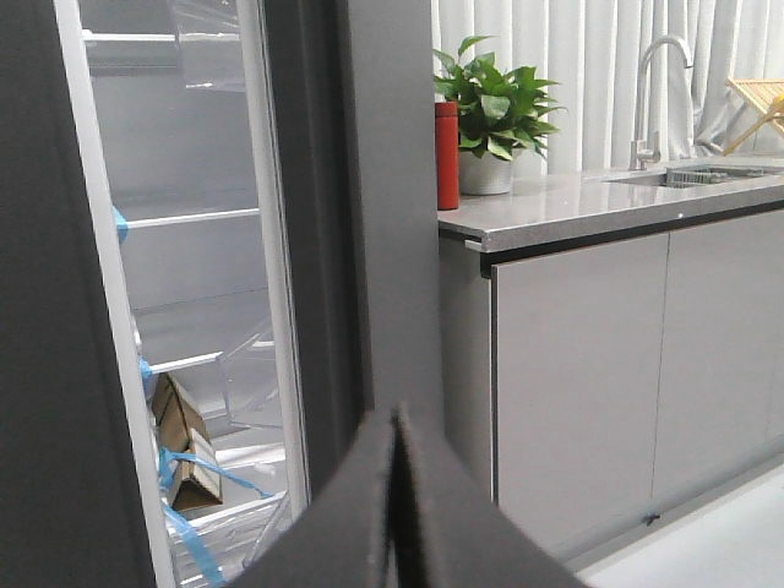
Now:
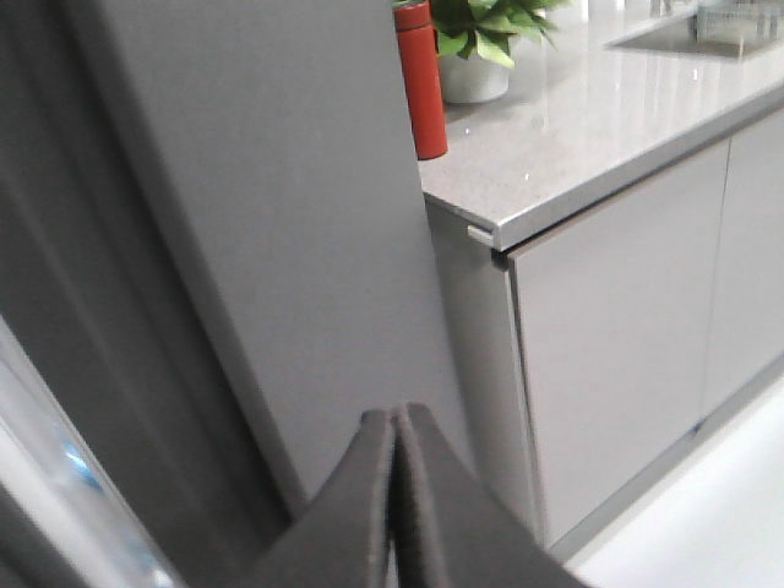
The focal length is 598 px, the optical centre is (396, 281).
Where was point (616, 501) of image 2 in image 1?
out of view
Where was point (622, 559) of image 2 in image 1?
out of view
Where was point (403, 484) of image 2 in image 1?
on the gripper
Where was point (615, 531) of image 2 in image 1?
out of view
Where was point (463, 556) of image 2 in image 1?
on the gripper
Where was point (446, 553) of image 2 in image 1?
on the gripper
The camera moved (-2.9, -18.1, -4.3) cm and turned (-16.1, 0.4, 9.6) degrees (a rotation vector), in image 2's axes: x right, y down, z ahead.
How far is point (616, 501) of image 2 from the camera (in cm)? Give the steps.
Same point in image 1: out of view, so can't triangulate
Depth ≈ 132.4 cm
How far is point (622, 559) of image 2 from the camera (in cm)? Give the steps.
Same point in image 1: out of view, so can't triangulate
Depth ≈ 128.3 cm
